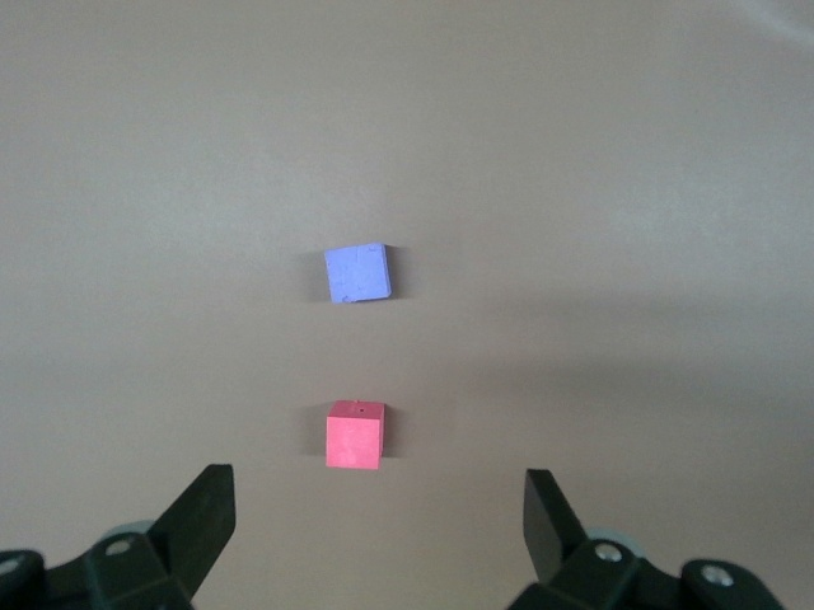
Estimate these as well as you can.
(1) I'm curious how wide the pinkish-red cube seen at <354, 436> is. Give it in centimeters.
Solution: 6.4 cm
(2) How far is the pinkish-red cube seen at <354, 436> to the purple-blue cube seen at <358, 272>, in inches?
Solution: 7.2 in
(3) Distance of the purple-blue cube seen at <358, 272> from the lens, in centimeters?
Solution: 52.9 cm
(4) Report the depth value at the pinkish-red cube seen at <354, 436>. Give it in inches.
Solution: 21.7 in
